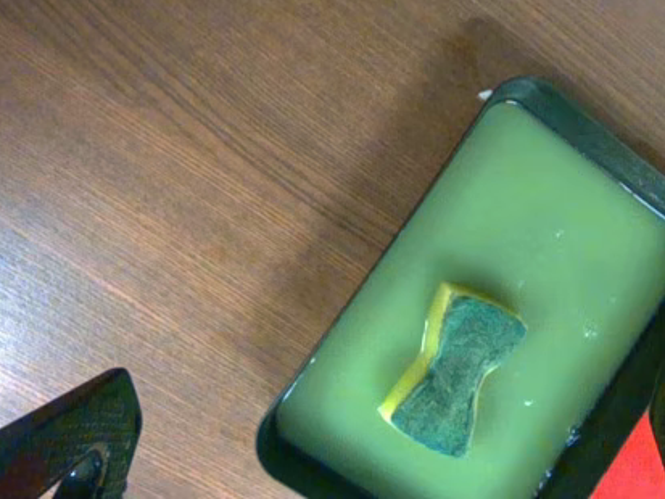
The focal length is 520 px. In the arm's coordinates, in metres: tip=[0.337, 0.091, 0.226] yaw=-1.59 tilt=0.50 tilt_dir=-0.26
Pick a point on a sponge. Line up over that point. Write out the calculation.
Sponge: pixel (474, 335)
Spot straight below the gripper: (348, 275)
Gap right in the picture ≈ 0.075 m
Gap up in the picture ≈ -0.034 m
Picture right, in the arm's axes = (cos(yaw), sin(yaw)) = (cos(-1.59), sin(-1.59)) = (-0.019, -1.000)
Picture up, in the arm's axes = (-sin(yaw), cos(yaw)) = (1.000, -0.019)
Move = gap right × picture right + gap up × picture up = 0.075 × (-0.019, -1.000) + (-0.034) × (1.000, -0.019) = (-0.035, -0.074) m
Goal = tip + move = (0.337, 0.091) + (-0.035, -0.074) = (0.302, 0.017) m
Distance to move = √((-0.035)² + (-0.074)²) = 0.082 m
Lined up before moving (within 0.02 m)? 0.082 ≥ 0.02, so no
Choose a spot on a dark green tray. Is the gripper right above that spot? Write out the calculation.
Dark green tray: pixel (298, 472)
Spot straight below the gripper: (348, 275)
Gap right in the picture ≈ -0.029 m
Gap up in the picture ≈ -0.115 m
Picture right, in the arm's axes = (cos(yaw), sin(yaw)) = (cos(-1.59), sin(-1.59)) = (-0.019, -1.000)
Picture up, in the arm's axes = (-sin(yaw), cos(yaw)) = (1.000, -0.019)
Move = gap right × picture right + gap up × picture up = -0.029 × (-0.019, -1.000) + (-0.115) × (1.000, -0.019) = (-0.114, 0.031) m
Goal = tip + move = (0.337, 0.091) + (-0.114, 0.031) = (0.223, 0.122) m
Distance to move = √((-0.114)² + 0.031²) = 0.118 m
Lined up (within 0.02 m)? 0.118 ≥ 0.02, so no
